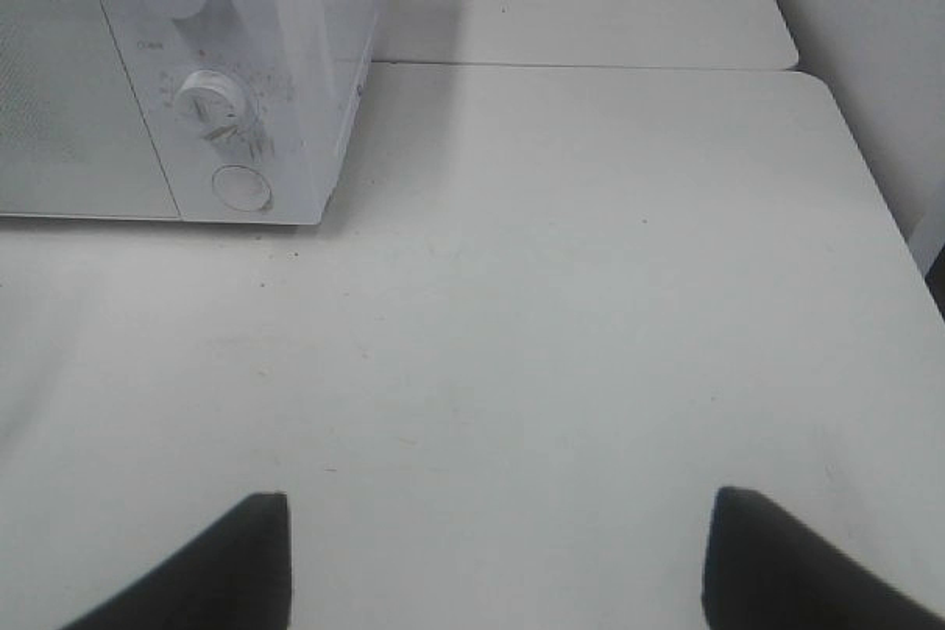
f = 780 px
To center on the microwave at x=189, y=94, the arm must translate left.
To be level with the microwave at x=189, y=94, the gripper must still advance 36 cm.
